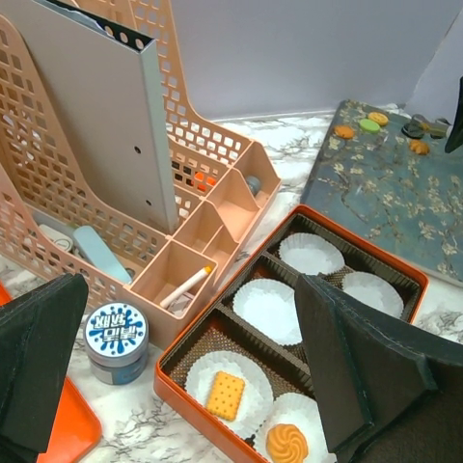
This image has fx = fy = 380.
Prompt: Moving the round blue-and-white tin at (x=118, y=327) away from the photo's centre by pushing: which side is the pusher on, left or right?
1. right
2. left
Response: 1. right

Prompt: If I poke the round blue-and-white tin at (x=118, y=327) on its left side, will it slide toward the centre of the photo?
1. no
2. yes
Response: 2. yes

